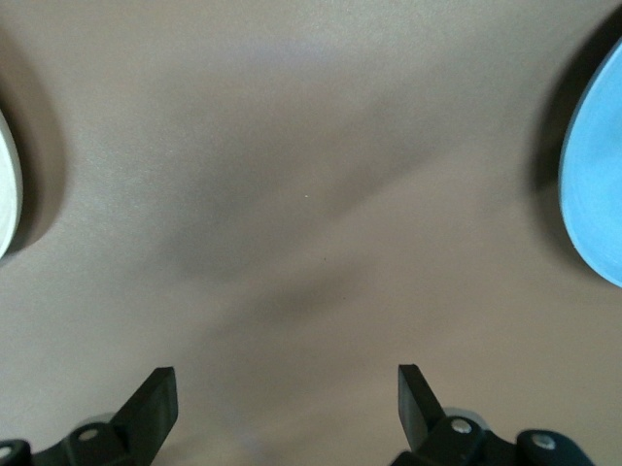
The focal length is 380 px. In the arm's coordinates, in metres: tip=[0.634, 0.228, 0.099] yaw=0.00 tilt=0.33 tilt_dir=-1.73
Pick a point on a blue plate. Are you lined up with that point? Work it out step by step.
Blue plate: pixel (590, 170)
Spot straight below the gripper: (303, 259)
Gap right in the picture ≈ 0.167 m
Gap up in the picture ≈ 0.065 m
Picture right, in the arm's axes = (cos(yaw), sin(yaw)) = (cos(0.00), sin(0.00)) = (1.000, 0.000)
Picture up, in the arm's axes = (-sin(yaw), cos(yaw)) = (0.000, 1.000)
Move = gap right * picture right + gap up * picture up = 0.167 * (1.000, 0.000) + 0.065 * (0.000, 1.000) = (0.167, 0.065) m
Target = tip + move = (0.634, 0.228) + (0.167, 0.065) = (0.801, 0.293) m
Distance to move = sqrt(0.167^2 + 0.065^2) = 0.179 m
Lined up (within 0.02 m)? 0.179 >= 0.02, so no
